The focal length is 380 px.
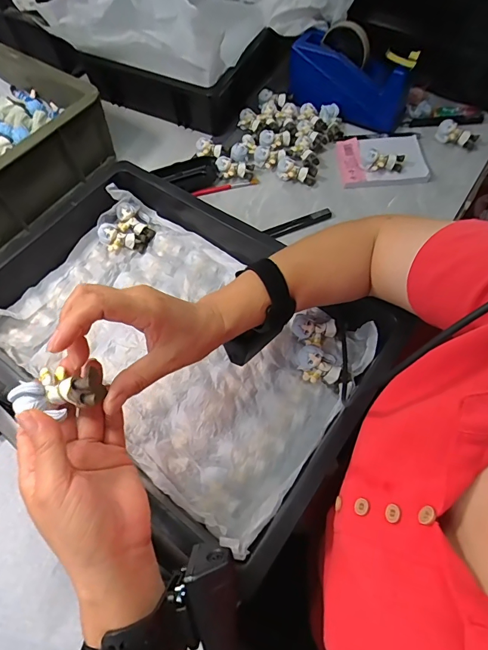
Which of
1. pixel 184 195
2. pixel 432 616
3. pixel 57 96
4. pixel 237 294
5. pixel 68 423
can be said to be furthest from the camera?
pixel 57 96

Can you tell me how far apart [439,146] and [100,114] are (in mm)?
485

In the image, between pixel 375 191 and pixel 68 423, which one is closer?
pixel 68 423

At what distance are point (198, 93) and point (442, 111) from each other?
0.34 meters

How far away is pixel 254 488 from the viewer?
38.3 cm

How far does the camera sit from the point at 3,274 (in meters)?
0.46

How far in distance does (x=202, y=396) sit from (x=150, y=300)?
0.557 ft

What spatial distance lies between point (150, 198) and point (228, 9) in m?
0.40

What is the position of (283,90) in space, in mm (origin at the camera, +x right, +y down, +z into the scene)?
(60, -354, 579)

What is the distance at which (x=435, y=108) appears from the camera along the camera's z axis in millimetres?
529

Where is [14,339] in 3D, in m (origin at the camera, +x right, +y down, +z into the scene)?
(-0.280, 0.018, 0.467)

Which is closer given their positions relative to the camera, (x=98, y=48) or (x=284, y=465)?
(x=284, y=465)

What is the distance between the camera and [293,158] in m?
0.56

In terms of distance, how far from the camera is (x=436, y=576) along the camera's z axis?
0.20 metres

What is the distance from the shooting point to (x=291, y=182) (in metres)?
0.56

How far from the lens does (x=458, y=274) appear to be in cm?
27.3

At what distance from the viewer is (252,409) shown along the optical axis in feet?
1.37

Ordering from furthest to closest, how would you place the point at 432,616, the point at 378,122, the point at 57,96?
the point at 57,96, the point at 378,122, the point at 432,616

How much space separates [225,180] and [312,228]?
156mm

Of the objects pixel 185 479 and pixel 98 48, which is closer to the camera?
pixel 185 479

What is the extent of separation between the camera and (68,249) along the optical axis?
0.51m

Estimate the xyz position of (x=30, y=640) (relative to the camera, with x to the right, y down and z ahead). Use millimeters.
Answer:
(-191, 282, 342)

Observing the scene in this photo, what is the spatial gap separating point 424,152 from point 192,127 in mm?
356
